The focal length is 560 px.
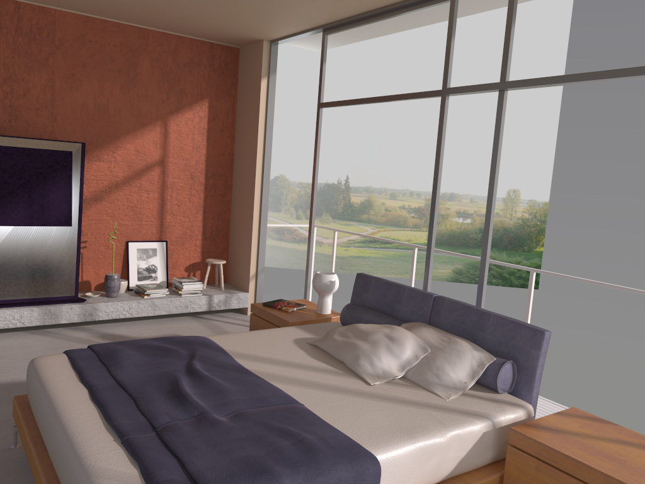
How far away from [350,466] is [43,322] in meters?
4.15

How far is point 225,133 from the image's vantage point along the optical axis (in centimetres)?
675

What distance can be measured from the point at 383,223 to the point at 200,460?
21403 mm

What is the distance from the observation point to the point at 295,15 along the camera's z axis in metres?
5.20

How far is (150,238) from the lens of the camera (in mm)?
6400

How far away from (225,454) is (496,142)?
278 centimetres

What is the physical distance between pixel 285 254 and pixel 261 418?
836 inches

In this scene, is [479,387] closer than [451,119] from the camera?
Yes

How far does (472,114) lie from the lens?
2250 cm

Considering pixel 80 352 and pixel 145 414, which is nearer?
pixel 145 414

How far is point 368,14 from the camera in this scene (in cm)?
491

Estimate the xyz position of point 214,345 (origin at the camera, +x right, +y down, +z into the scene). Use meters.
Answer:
(-0.69, 0.66, 3.55)

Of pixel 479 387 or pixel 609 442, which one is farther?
pixel 479 387

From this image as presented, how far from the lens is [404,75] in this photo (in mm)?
22528

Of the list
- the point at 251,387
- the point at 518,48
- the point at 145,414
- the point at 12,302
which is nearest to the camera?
the point at 145,414

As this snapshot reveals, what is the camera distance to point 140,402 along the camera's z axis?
2602mm

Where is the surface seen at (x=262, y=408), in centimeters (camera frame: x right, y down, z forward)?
(-28, 79, 265)

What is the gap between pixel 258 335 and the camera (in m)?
3.89

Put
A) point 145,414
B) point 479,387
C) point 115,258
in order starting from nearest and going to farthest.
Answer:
point 145,414 < point 479,387 < point 115,258

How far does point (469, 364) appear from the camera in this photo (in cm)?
317

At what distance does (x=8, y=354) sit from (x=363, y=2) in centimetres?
422

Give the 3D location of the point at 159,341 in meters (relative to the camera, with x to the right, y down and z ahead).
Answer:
(-1.03, 0.63, 3.51)

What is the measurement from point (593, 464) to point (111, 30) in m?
5.78
